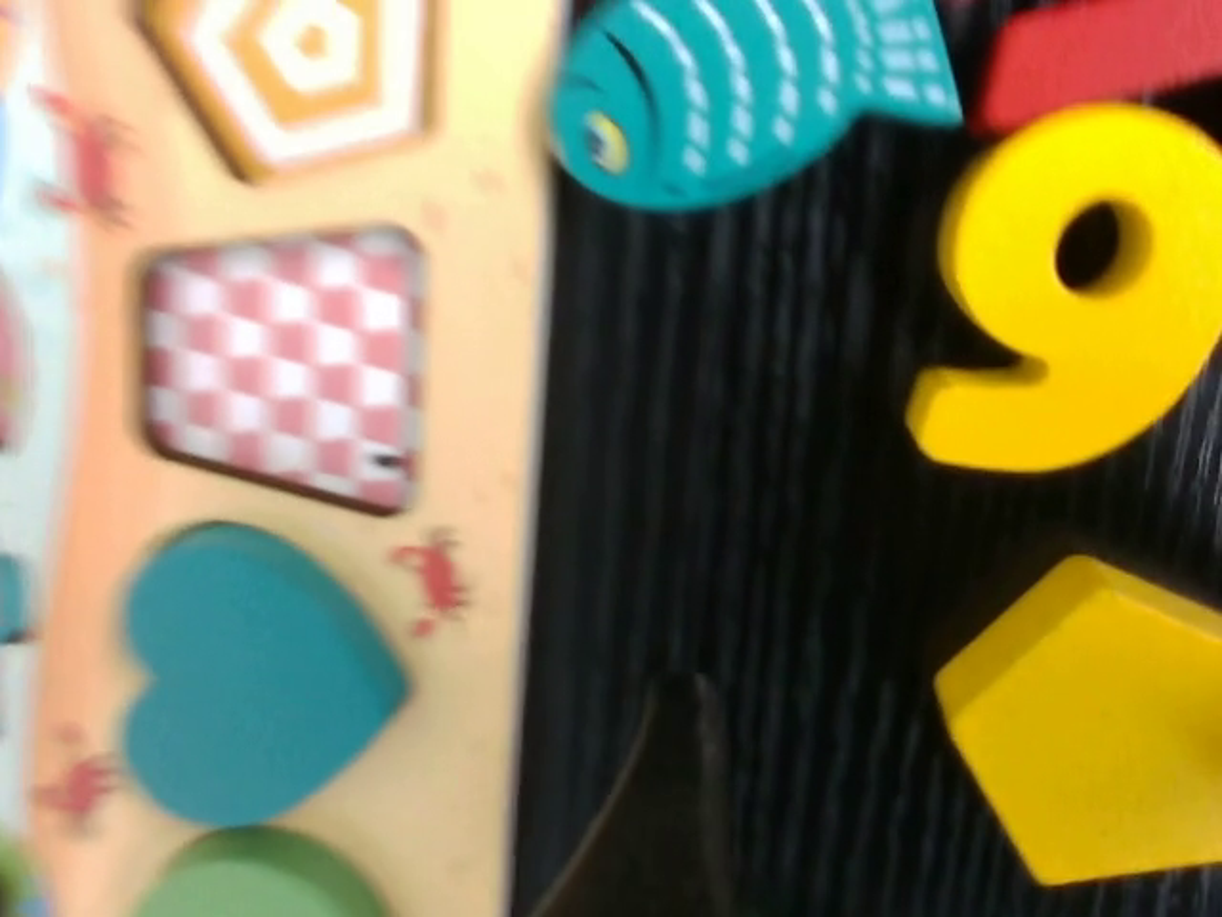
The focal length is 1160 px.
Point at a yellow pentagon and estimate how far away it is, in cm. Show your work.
Pixel: (1083, 705)
Edge pixels: (1078, 556), (1078, 879)
Size in pixels = 879 − 556 = 323 px
Real size ≈ 3.5 cm
Distance = focal length × real size / size in pixels = 1160 × 3.5 / 323 = 12.6 cm
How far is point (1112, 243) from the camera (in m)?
0.119
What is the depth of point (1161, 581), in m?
0.129
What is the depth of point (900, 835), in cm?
13.8
